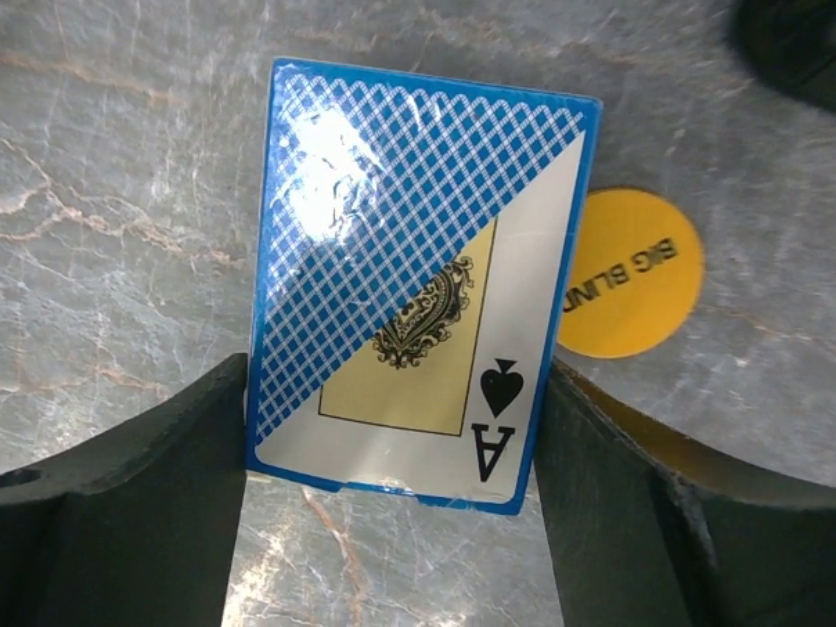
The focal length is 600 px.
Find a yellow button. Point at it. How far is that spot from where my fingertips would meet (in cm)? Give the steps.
Where the fingertips would meet: at (392, 363), depth ≈ 15.0 cm
Yellow button: at (635, 277), depth ≈ 16.3 cm
Ahead = object depth − fingertip depth = 16.3 − 15.0 = 1.3 cm
Right of the fingertips ≈ 6.7 cm
Down from the fingertips ≈ -2.2 cm
Distance = √(ahead² + right² + down²) = √(1.3² + 6.7² + (-2.2)²) = 7.2 cm
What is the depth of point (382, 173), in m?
0.118
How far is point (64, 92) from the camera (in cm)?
15.8
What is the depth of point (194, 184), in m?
0.164
